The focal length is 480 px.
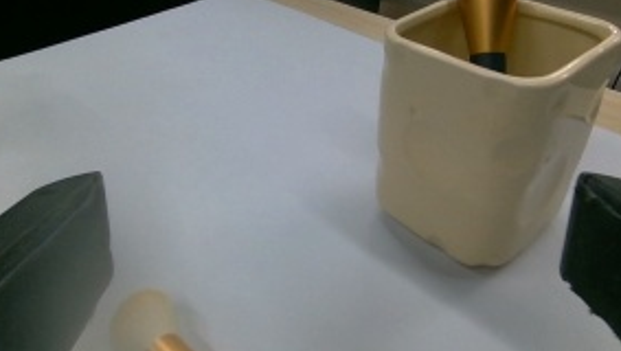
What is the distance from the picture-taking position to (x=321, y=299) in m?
0.235

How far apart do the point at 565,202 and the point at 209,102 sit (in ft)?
0.867

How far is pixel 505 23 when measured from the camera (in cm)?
22.7

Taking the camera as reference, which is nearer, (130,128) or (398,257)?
(398,257)

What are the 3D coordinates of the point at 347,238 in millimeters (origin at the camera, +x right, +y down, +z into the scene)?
(20, 34, 266)

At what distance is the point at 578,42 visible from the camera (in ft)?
0.731

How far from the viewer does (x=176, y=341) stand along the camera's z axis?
0.198 meters

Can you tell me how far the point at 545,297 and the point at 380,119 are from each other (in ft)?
0.378

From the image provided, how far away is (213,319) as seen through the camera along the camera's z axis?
8.97 inches

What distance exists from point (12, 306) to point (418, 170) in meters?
0.195

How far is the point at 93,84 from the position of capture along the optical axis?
42.1cm

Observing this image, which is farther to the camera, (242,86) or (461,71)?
(242,86)

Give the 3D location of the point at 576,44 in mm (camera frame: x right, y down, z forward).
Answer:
(124, -61, 224)

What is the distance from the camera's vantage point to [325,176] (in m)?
0.307

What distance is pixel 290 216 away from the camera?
0.921 feet

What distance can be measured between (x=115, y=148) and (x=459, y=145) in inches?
9.75

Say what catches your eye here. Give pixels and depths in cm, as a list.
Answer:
- cream square cup [475, 148]: 19.9 cm

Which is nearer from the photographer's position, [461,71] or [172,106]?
[461,71]
